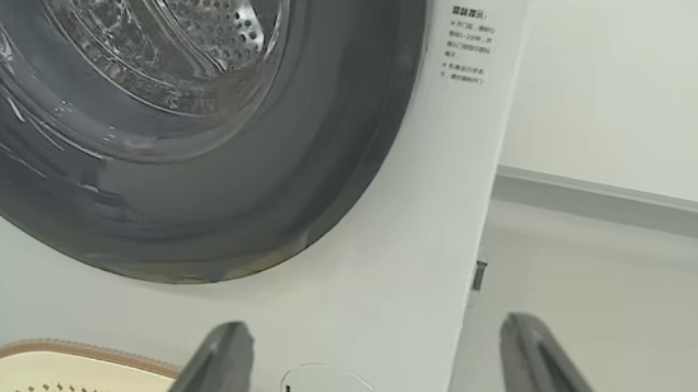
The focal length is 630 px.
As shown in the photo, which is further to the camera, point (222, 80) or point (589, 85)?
point (589, 85)

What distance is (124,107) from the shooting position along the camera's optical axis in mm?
544

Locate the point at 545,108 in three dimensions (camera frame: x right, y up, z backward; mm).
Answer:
(321, 140, -1042)

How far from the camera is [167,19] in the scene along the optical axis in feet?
1.66

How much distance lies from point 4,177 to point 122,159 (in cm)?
10.4

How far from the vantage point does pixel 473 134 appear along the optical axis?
0.43 m

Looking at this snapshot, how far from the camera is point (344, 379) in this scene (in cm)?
57.5

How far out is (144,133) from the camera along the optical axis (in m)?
0.54

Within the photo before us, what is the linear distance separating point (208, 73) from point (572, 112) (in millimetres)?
702

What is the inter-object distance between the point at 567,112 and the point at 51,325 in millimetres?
807

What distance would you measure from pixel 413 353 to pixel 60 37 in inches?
15.28

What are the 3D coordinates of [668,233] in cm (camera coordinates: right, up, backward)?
(56.7, -6.7, -110.4)

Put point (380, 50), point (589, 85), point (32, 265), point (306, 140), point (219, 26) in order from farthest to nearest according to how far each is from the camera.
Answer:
point (589, 85), point (32, 265), point (219, 26), point (306, 140), point (380, 50)

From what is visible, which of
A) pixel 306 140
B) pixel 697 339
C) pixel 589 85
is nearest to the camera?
pixel 306 140

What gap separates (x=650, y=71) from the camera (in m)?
0.98

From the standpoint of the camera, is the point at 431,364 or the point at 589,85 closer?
the point at 431,364

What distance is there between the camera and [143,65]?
20.85 inches

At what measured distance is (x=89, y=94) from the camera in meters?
0.55

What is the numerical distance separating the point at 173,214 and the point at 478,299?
522mm

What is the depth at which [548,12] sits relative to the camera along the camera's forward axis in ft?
3.19

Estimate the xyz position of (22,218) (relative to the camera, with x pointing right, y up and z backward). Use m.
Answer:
(-0.276, -0.020, -0.549)

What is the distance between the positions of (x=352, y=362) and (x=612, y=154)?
0.69 meters

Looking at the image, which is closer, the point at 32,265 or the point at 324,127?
the point at 324,127
